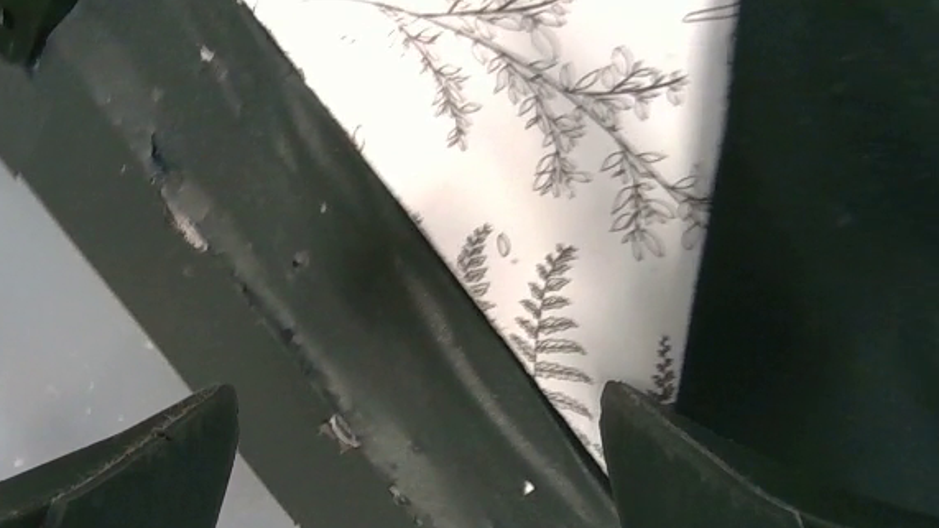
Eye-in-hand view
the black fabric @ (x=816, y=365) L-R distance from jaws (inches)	right: 3.0
